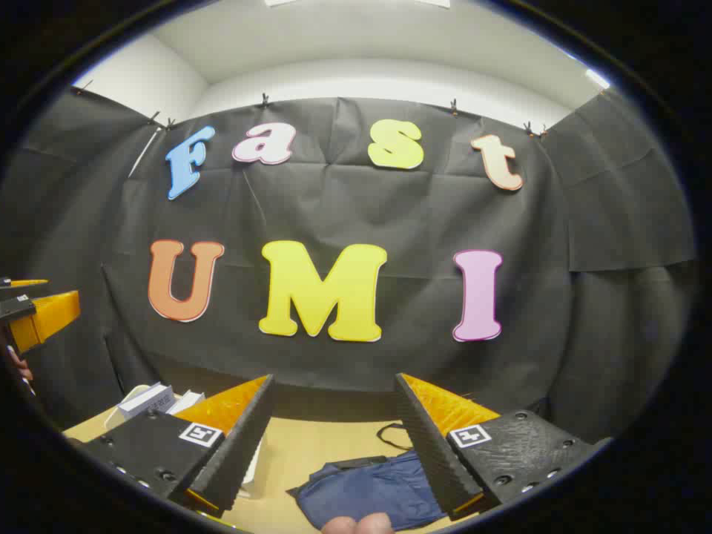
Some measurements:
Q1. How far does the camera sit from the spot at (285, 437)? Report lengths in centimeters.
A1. 54.1 cm or so.

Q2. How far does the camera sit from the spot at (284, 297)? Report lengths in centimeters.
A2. 67.3 cm or so.

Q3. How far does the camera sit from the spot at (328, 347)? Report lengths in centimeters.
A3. 64.4 cm or so.

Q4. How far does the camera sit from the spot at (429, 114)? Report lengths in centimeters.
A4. 77.4 cm or so.

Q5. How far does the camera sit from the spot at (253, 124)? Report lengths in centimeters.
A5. 78.9 cm or so.

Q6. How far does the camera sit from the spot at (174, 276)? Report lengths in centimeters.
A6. 65.5 cm or so.

